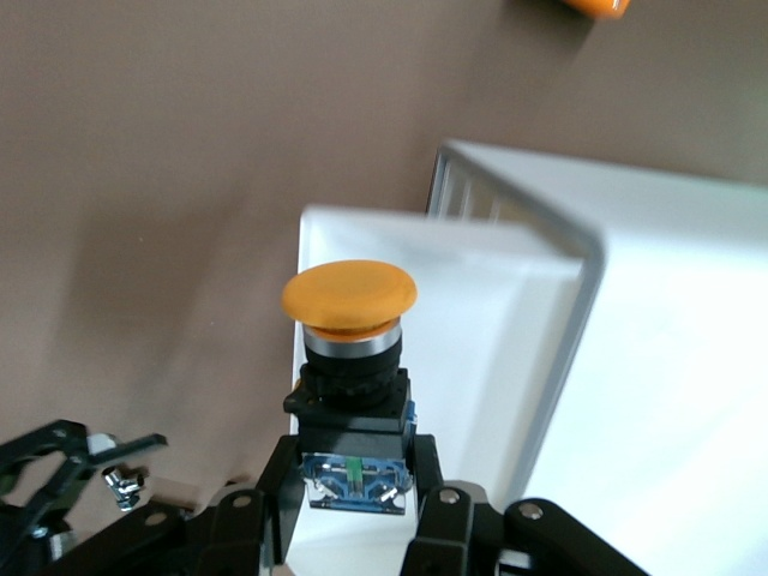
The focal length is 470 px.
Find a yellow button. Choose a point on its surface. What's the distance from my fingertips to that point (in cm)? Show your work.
Where the fingertips would meet: pixel (356, 458), depth ≈ 16.4 cm
Yellow button: pixel (355, 297), depth ≈ 13.1 cm
Ahead = object depth − fingertip depth = 13.1 − 16.4 = -3.3 cm
Right of the fingertips ≈ 0.2 cm
Down from the fingertips ≈ -5.8 cm
Distance = √(ahead² + right² + down²) = √((-3.3)² + 0.2² + (-5.8)²) = 6.7 cm
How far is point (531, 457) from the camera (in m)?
0.23
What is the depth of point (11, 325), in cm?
46.1
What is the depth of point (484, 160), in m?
0.34
